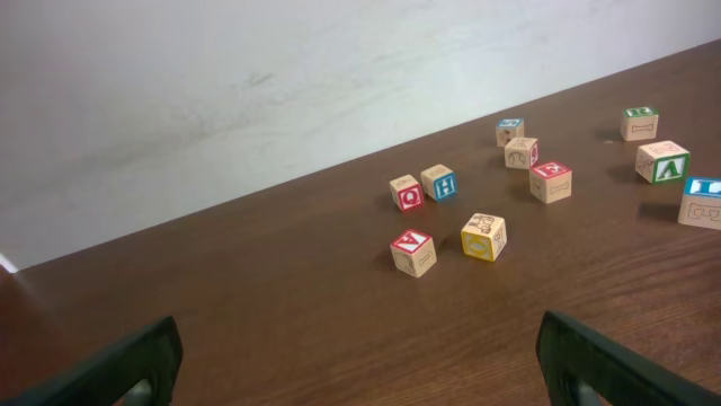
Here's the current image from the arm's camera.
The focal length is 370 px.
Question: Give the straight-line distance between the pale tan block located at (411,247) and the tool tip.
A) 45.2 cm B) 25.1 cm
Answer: B

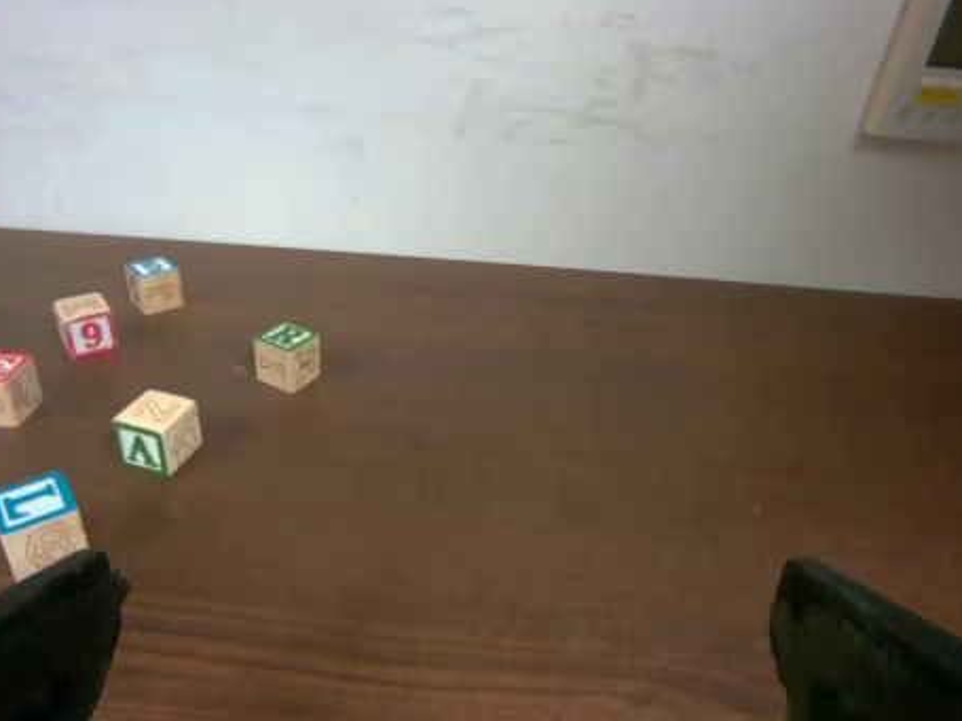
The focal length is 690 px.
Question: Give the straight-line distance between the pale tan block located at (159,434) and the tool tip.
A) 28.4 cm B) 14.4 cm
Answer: A

